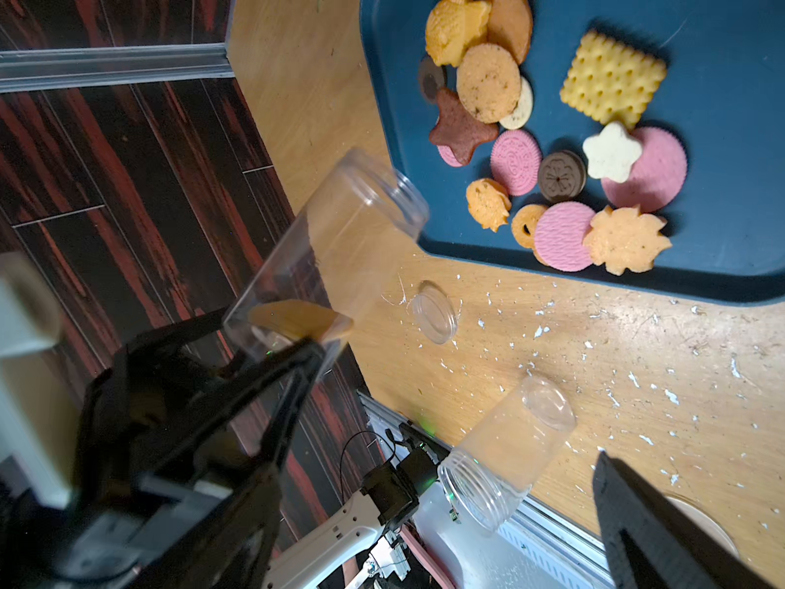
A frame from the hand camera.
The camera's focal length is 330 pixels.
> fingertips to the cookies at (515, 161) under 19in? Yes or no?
Yes
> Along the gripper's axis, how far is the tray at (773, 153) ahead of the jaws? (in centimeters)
9.3cm
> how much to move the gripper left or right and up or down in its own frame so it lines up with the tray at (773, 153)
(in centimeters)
Right by 14.8cm, then up by 7.4cm
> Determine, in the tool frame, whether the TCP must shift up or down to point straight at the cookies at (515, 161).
Up
